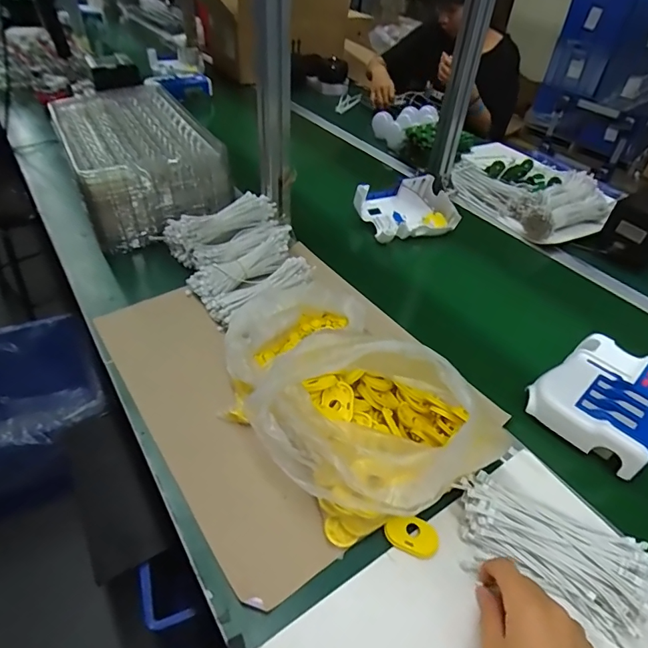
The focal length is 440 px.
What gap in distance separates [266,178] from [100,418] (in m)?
0.689

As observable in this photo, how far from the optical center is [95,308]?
806 millimetres

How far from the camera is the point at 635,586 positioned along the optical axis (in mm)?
391

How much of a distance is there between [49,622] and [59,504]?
0.961 ft

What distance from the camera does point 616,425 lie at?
1.644 feet

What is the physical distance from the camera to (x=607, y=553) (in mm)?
418

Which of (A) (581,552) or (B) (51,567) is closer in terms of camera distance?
(A) (581,552)

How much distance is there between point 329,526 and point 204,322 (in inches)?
16.87

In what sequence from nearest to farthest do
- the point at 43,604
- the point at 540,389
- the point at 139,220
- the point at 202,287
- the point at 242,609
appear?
1. the point at 242,609
2. the point at 540,389
3. the point at 202,287
4. the point at 139,220
5. the point at 43,604

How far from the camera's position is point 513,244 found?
88.6cm

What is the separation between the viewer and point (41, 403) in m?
1.337

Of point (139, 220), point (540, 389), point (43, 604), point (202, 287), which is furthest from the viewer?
point (43, 604)

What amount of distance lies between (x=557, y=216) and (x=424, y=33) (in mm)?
1115

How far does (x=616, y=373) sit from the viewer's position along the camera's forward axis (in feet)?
1.868

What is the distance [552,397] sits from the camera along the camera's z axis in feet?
1.776

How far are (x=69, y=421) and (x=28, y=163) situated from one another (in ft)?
2.156

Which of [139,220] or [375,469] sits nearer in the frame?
[375,469]

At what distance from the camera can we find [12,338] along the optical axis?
3.949ft

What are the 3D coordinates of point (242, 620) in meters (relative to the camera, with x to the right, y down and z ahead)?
(-0.073, 0.265, 0.392)

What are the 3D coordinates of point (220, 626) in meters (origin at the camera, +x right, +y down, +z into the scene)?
(-0.091, 0.267, 0.387)

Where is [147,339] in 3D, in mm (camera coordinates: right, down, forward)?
(-289, 25, 719)

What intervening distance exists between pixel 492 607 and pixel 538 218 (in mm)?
716

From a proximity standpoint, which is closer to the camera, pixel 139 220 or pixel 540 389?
pixel 540 389
